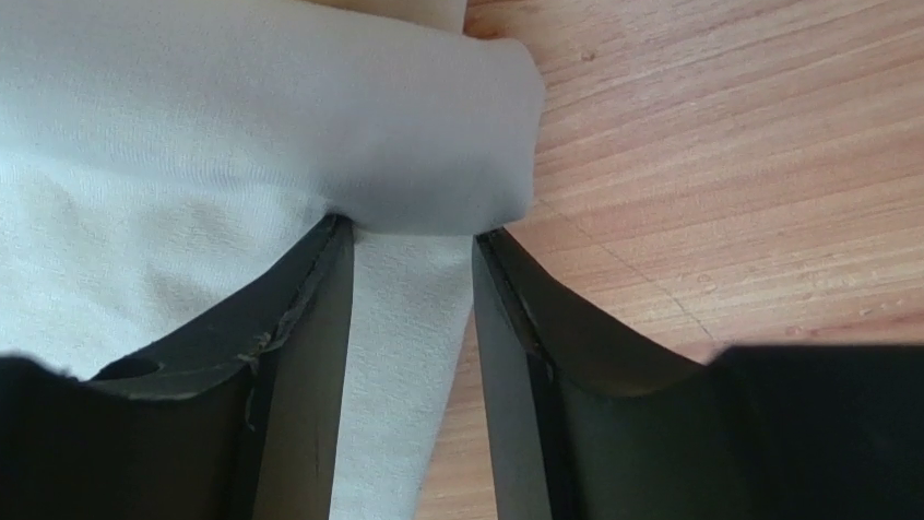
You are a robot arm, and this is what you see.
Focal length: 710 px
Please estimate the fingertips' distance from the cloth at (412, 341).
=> 2.5 cm
